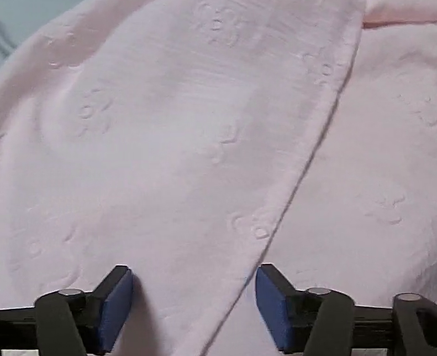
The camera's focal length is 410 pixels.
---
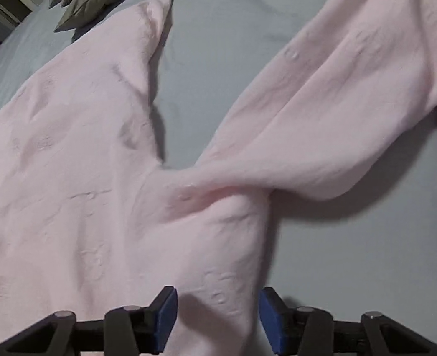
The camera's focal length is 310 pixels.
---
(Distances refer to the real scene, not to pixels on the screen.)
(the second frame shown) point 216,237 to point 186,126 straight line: 5 inches
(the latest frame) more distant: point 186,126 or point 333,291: Point 186,126
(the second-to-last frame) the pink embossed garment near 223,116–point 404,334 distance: 6 inches
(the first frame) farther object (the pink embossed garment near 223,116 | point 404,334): The pink embossed garment near 223,116
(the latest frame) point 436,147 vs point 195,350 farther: Point 436,147
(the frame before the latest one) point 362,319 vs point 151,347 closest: Point 362,319
